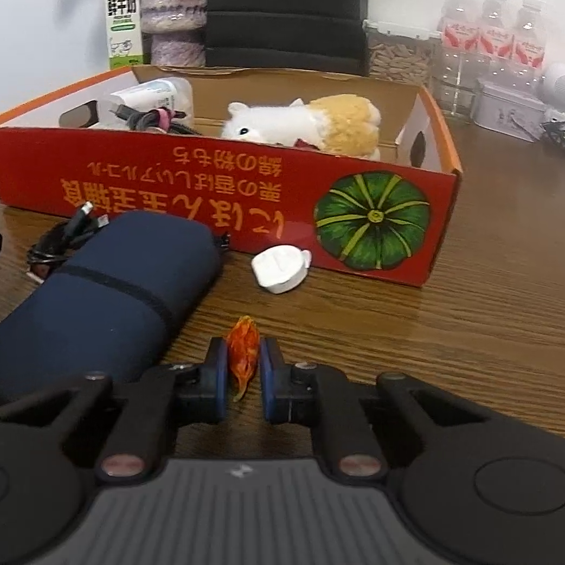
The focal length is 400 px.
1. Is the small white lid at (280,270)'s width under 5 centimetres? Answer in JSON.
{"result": true}
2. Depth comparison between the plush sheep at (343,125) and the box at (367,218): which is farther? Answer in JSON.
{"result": "plush sheep"}
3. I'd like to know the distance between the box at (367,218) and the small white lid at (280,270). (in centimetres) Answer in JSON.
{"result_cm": 5}
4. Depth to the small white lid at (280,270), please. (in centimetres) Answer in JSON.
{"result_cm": 21}
